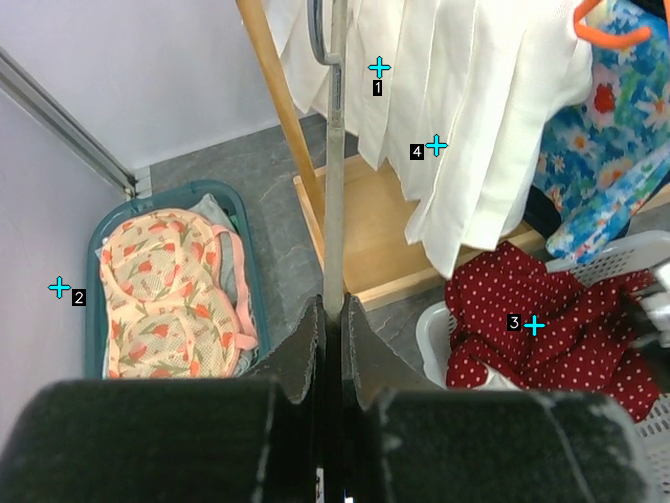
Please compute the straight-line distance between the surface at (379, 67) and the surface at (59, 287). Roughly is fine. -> About 51 cm.
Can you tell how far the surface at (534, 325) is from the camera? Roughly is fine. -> About 49 cm.
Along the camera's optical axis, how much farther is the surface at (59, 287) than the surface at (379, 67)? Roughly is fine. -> About 18 cm.
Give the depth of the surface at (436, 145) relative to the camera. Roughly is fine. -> About 34 cm.
